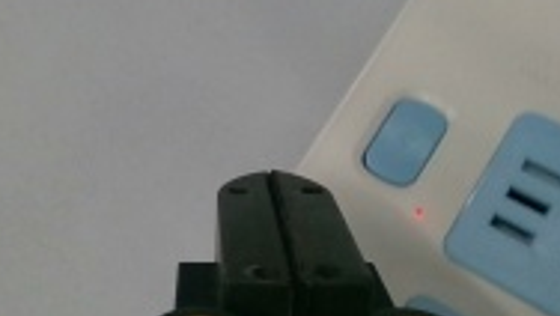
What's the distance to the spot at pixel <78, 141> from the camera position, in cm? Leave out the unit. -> 17
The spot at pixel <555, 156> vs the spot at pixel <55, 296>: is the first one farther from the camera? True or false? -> False
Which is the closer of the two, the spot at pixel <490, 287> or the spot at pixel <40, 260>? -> spot at pixel <490, 287>
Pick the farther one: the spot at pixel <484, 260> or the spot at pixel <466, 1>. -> spot at pixel <466, 1>
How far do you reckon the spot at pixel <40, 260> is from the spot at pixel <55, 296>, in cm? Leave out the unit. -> 1
